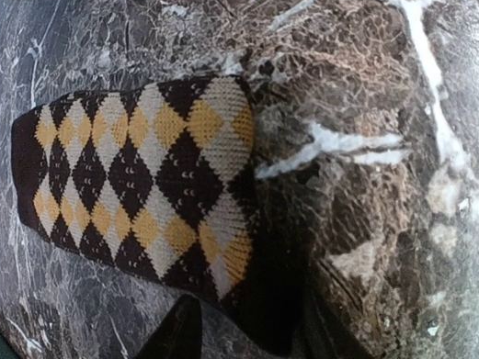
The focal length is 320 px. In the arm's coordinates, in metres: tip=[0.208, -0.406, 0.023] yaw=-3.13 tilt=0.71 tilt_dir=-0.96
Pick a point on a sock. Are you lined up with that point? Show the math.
Sock: at (141, 185)
Going straight down, the gripper lands at: (250, 304)
Gap right in the picture ≈ -0.043 m
Gap up in the picture ≈ 0.039 m
Picture right, in the arm's axes = (cos(yaw), sin(yaw)) = (cos(-3.13), sin(-3.13)) = (-1.000, -0.012)
Picture up, in the arm's axes = (-sin(yaw), cos(yaw)) = (0.012, -1.000)
Move = gap right * picture right + gap up * picture up = -0.043 * (-1.000, -0.012) + 0.039 * (0.012, -1.000) = (0.043, -0.038) m
Target = tip + move = (0.208, -0.406) + (0.043, -0.038) = (0.251, -0.444) m
Distance to move = sqrt(0.043^2 + (-0.038)^2) = 0.057 m
Lined up (within 0.02 m)? 0.057 >= 0.02, so no
